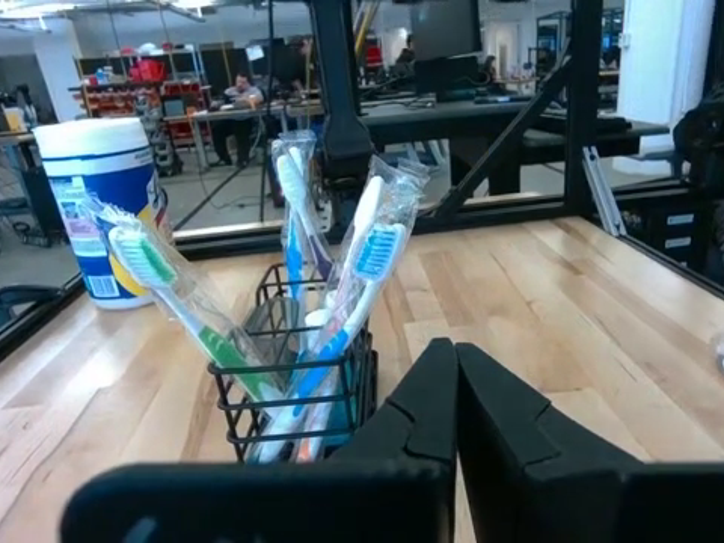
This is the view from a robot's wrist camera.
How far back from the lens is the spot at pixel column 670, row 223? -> 80.7 centimeters
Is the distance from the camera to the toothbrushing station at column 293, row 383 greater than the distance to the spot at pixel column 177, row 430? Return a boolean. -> False
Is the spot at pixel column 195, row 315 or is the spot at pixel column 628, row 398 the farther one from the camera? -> The spot at pixel column 628, row 398
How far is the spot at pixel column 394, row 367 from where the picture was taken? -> 44.0 centimeters
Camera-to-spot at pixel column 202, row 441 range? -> 38.2 centimeters
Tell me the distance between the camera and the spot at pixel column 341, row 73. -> 66.9 centimeters
